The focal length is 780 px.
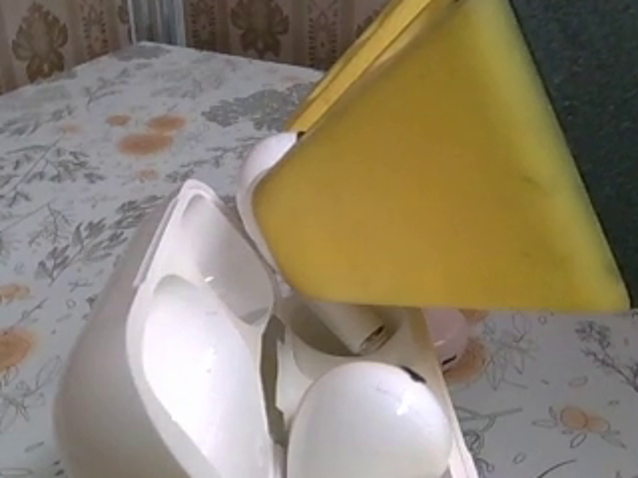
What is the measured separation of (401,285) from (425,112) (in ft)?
0.066

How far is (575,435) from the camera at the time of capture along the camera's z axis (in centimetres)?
30.9

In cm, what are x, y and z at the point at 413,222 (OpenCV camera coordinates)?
(1.0, -0.2, 8.2)

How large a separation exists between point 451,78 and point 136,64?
69.9 cm

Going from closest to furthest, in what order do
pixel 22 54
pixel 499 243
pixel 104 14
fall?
1. pixel 499 243
2. pixel 22 54
3. pixel 104 14

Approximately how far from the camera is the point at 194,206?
0.313 feet

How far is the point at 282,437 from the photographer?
0.076 m

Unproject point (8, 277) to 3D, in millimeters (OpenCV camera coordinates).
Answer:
(-162, 20, 414)

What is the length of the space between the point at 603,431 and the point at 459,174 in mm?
269

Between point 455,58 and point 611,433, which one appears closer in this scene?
point 455,58

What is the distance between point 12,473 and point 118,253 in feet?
0.529

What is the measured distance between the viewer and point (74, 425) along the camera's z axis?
0.061m

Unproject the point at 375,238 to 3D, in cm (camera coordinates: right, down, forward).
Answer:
(0.6, 0.0, 8.5)

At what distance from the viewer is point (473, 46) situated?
7.2cm

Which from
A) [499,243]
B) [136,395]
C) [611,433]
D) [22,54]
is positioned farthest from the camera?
[22,54]

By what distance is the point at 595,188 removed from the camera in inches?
2.91

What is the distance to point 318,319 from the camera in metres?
0.104

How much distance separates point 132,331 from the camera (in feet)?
0.208

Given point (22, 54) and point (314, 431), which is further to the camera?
point (22, 54)

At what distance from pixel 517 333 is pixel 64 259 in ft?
0.800

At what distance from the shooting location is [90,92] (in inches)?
26.19

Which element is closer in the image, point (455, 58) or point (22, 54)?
point (455, 58)
